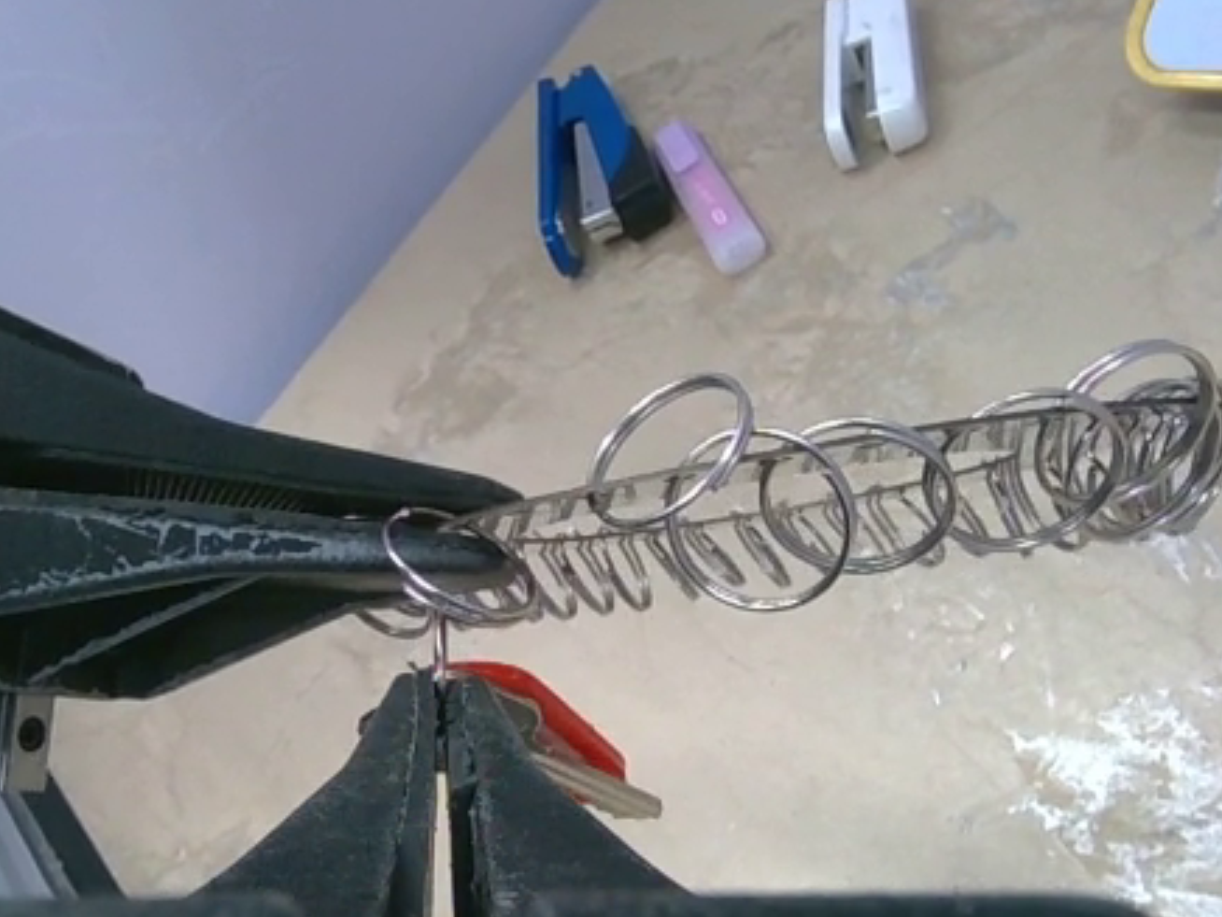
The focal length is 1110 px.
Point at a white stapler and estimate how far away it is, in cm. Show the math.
Location: (873, 96)
Edges: (825, 78), (916, 63)
Size in pixels = √((916 − 825)² + (78 − 63)²) = 92 px
True size ≈ 3.9 cm
Distance = focal length × true size / size in pixels = 1110 × 3.9 / 92 = 47.1 cm
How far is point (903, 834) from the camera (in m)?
0.340
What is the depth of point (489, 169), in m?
0.687
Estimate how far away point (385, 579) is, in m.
0.152
